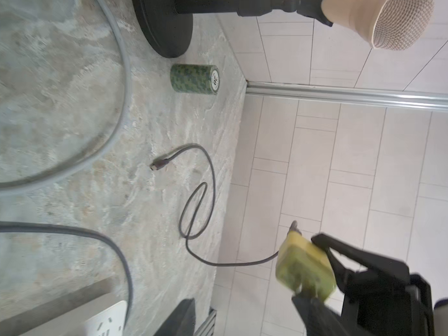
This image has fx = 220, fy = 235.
If y grows downward from the top of the photo, does the yellow charger block at <303, 271> have a smaller y than the cream microphone? -> no
If you stood in front of the camera looking at it, would the cream microphone be on your right? -> no
Starting above the yellow charger block at <303, 271>, does the gripper need to move left in the image to reach the cream microphone? -> no
